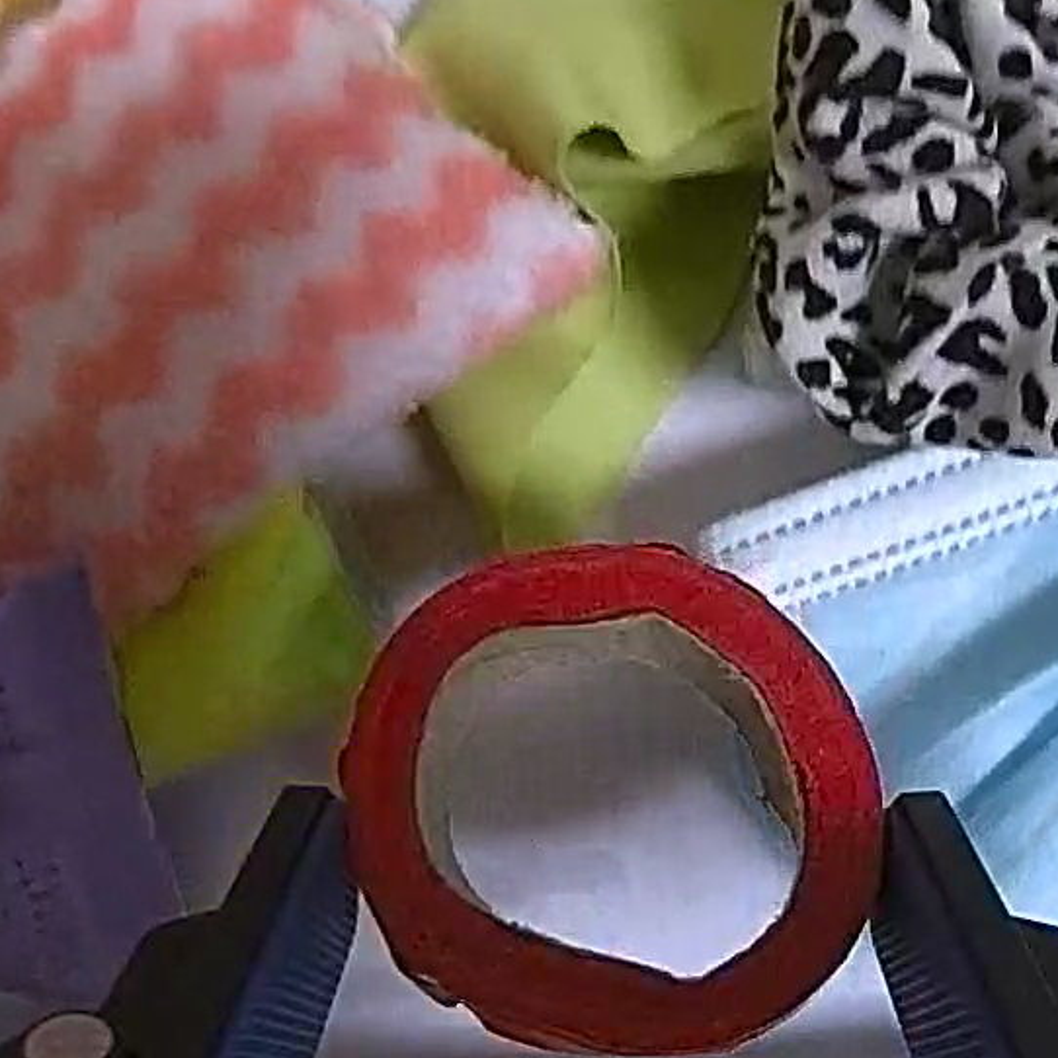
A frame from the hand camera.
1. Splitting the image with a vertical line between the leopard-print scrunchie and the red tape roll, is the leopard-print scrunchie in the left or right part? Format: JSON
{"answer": "right"}
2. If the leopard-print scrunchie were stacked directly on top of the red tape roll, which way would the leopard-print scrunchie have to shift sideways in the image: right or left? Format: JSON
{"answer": "left"}
